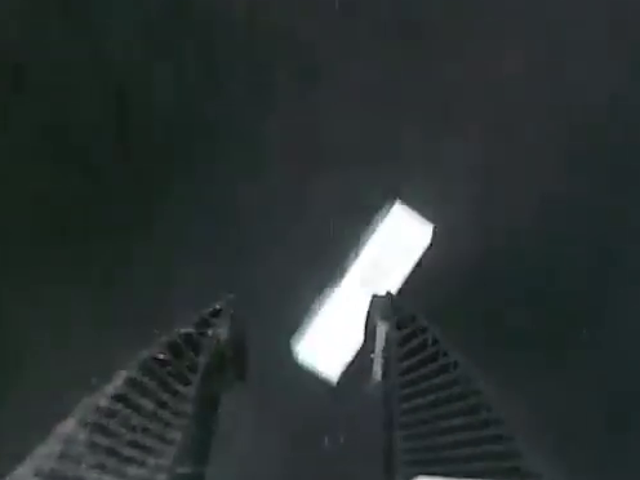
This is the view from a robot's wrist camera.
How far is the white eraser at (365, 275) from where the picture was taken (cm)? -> 20.2 centimetres
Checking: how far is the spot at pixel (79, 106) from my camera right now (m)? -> 0.190 metres
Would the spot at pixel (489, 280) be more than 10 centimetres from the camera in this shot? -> yes
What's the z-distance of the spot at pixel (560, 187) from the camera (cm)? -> 21.2 centimetres
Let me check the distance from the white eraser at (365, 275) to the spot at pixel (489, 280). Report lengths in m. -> 0.044 metres
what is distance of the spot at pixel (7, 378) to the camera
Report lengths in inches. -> 7.3 inches
